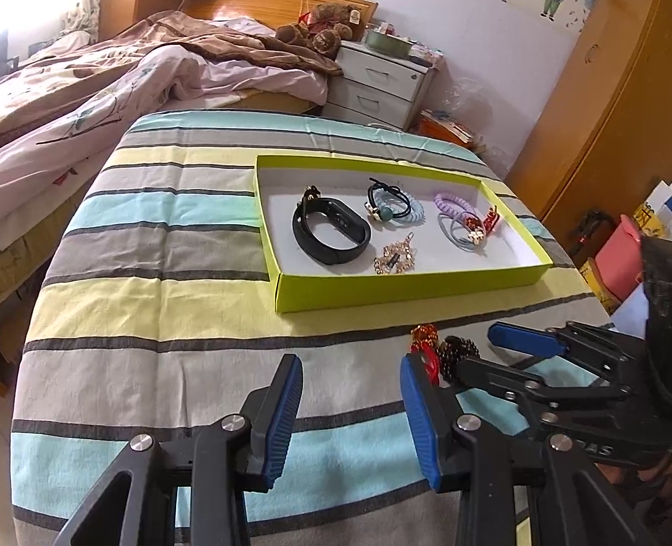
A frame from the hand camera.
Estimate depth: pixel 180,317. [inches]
6.8 inches

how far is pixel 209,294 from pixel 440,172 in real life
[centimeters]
28.4 centimeters

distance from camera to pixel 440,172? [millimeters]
342 millimeters

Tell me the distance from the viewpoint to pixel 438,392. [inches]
3.6 inches

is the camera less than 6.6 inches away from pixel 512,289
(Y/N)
N

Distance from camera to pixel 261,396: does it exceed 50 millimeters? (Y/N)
Y

